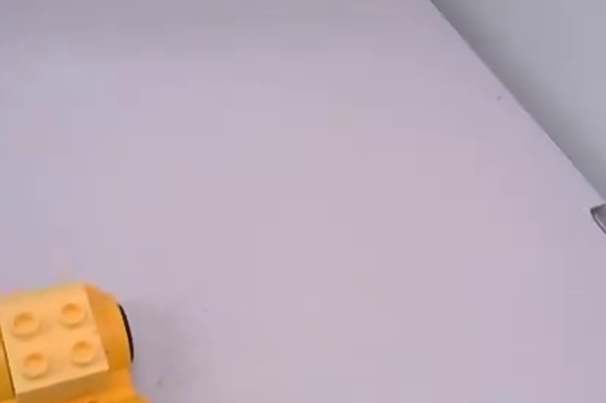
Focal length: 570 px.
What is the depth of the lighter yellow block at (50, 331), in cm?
21.2
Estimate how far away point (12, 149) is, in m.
0.292
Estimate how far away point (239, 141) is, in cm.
35.0
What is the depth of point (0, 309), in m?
0.205
